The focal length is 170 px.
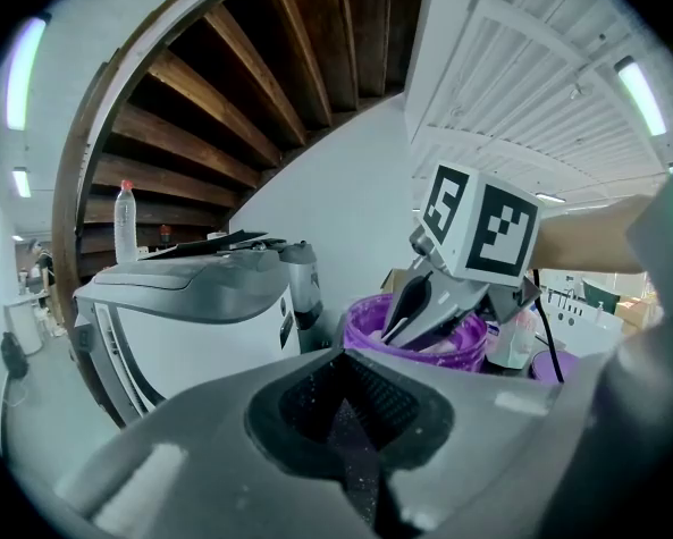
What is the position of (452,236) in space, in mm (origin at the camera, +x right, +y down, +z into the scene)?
(73, -20, 95)

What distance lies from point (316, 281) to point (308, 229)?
0.465 meters

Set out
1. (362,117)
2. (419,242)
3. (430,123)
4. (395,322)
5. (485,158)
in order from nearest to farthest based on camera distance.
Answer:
(419,242) < (395,322) < (362,117) < (430,123) < (485,158)

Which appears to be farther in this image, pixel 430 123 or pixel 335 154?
pixel 430 123

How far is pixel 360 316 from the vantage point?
0.793 ft

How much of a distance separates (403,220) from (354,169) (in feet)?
1.850

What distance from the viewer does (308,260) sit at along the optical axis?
104.1 cm

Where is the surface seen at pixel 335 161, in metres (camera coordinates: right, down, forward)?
(-0.011, -0.860, 1.228)

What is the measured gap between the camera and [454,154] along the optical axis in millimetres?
2012

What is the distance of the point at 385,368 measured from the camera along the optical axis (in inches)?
3.22

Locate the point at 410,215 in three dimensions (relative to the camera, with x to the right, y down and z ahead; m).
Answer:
(0.593, -0.437, 1.279)

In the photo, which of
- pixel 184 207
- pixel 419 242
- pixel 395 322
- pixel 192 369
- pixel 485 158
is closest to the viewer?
pixel 419 242

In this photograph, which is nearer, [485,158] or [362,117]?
[362,117]

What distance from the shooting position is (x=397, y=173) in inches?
47.93

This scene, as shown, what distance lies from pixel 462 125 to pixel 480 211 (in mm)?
2550

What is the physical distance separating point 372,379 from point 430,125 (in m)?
2.539

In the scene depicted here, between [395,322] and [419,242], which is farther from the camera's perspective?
[395,322]

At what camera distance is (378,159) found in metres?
1.202

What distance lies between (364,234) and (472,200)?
4.222 feet

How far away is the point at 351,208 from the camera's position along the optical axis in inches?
51.07

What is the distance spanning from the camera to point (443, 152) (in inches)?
79.17

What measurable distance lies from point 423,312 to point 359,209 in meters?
1.262

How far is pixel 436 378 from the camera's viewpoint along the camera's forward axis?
0.199ft
